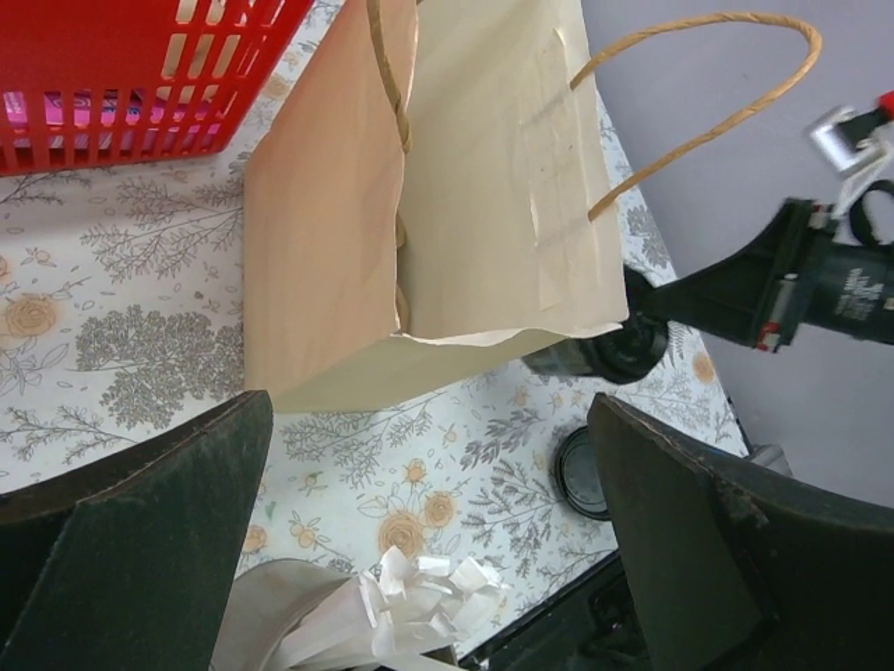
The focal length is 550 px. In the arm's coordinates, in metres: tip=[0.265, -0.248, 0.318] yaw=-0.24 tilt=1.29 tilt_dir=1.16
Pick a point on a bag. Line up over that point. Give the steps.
Bag: at (507, 271)
Where the gripper would land: (221, 493)
Error right in the image ≈ 0.109 m
Error up in the image ≈ 0.118 m
Image right, in the arm's axes = (cos(yaw), sin(yaw)) = (cos(-0.24), sin(-0.24)) = (0.971, -0.238)
Image up, in the arm's axes = (-sin(yaw), cos(yaw)) = (0.238, 0.971)
Move = error right · image right + error up · image up = 0.109 · (0.971, -0.238) + 0.118 · (0.238, 0.971) = (0.134, 0.089) m
Target = tip + move = (0.265, -0.248) + (0.134, 0.089) = (0.399, -0.159) m
Length of the move = √(0.134² + 0.089²) = 0.161 m
Lined up to begin with (within 0.02 m)? 0.161 ≥ 0.02, so no
